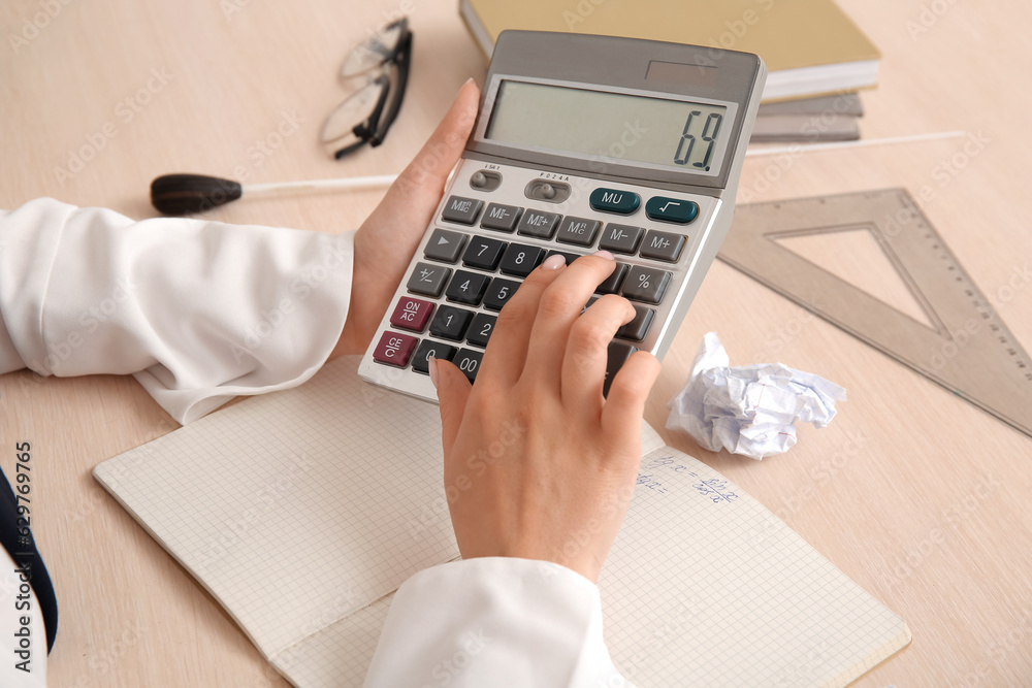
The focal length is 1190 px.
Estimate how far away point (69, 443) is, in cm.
45.7
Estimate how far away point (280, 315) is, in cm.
48.0
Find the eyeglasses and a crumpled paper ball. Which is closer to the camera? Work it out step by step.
Eyeglasses: at (374, 92), depth ≈ 62.6 cm
Crumpled paper ball: at (749, 402), depth ≈ 46.4 cm
Compare the depths: 46.4 < 62.6
Closer to the camera: crumpled paper ball
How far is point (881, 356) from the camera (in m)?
0.514
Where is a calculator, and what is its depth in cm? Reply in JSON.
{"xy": [576, 192], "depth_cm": 48.8}
